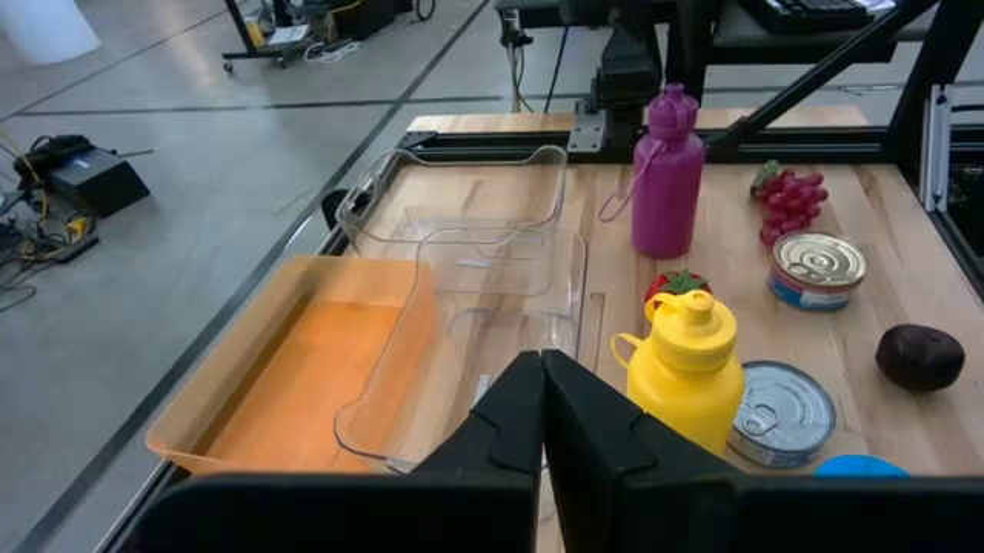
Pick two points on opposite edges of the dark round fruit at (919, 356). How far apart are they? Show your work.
True span ≈ 5.4 cm
Opposite edges: (911, 391), (927, 328)
Span in pixels = √((927 - 911)² + (391 - 328)²) = 65 px
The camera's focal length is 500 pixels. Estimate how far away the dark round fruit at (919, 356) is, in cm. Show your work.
Depth = focal length · true span / span in pixels = 500 · 5.4 / 65 = 41.5 cm
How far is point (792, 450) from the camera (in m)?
0.374
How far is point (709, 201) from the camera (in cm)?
66.0
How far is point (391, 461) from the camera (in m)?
0.438
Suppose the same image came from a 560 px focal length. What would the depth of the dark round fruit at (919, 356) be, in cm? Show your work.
Depth = focal length · true span / span in pixels = 560 · 5.4 / 65 = 46.5 cm
